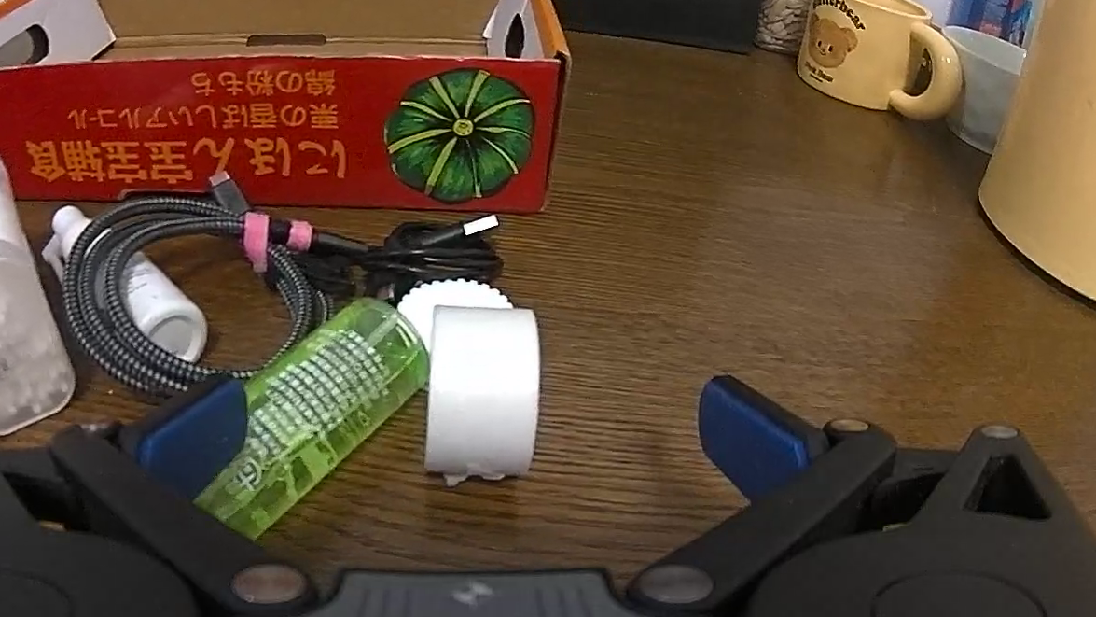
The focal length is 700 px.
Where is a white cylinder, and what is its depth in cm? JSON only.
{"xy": [484, 407], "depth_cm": 16.1}
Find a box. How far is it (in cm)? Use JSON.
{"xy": [232, 141], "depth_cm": 27.9}
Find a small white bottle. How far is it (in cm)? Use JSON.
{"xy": [158, 300], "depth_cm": 19.8}
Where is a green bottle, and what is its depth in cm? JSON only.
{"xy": [326, 416], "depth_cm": 16.9}
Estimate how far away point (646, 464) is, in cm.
19.3
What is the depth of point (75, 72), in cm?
25.5
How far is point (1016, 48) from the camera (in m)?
0.429
